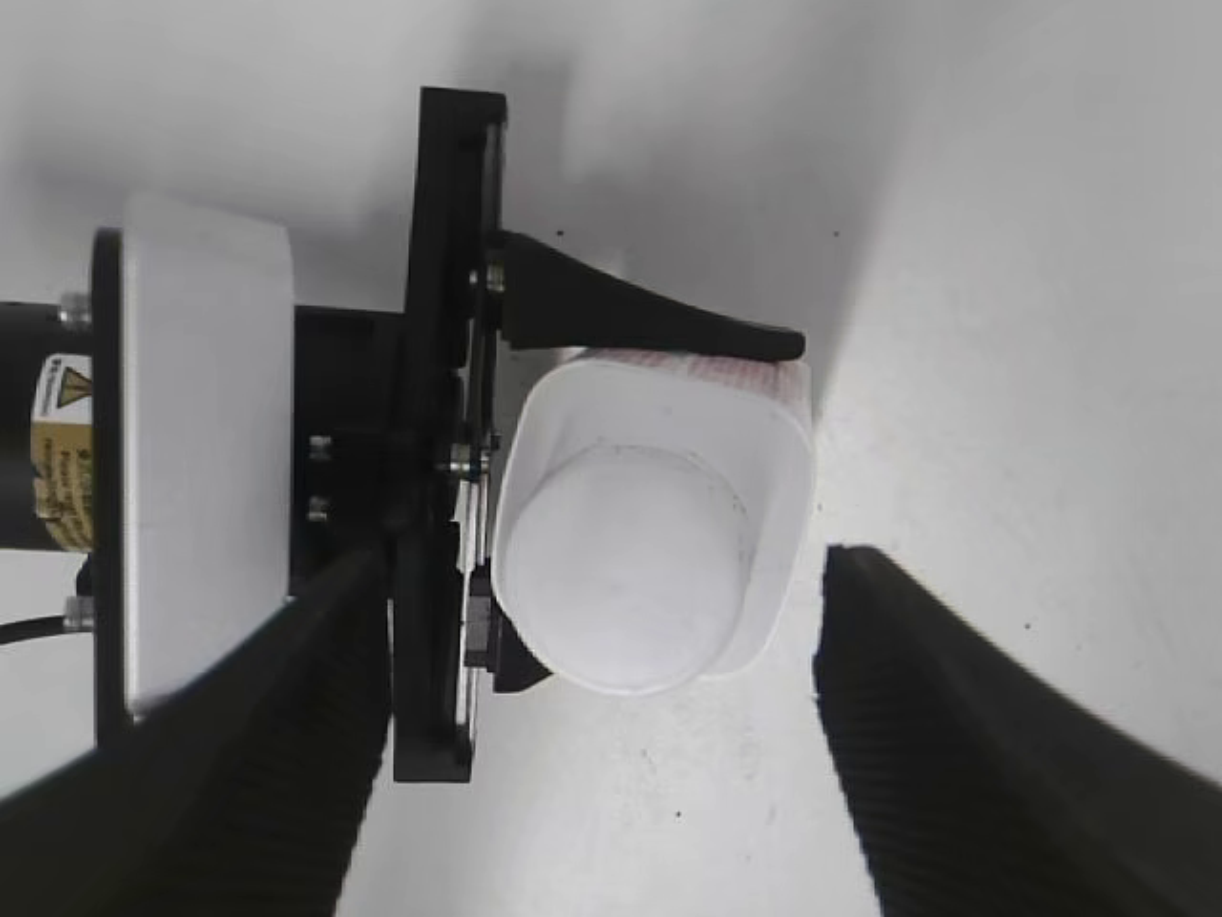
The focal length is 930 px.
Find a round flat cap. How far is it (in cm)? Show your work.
Position in the image: (631, 545)
Opposite edges: (610, 693), (636, 448)
Apparent size = √((636 − 610)² + (693 − 448)²) = 246 px
Actual size ≈ 4.0 cm
Depth = focal length × actual size / apparent size = 930 × 4.0 / 246 = 15.1 cm
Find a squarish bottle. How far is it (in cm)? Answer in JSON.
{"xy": [755, 430], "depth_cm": 16.7}
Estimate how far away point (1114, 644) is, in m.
0.260
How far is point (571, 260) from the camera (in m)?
0.197
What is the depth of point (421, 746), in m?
0.225
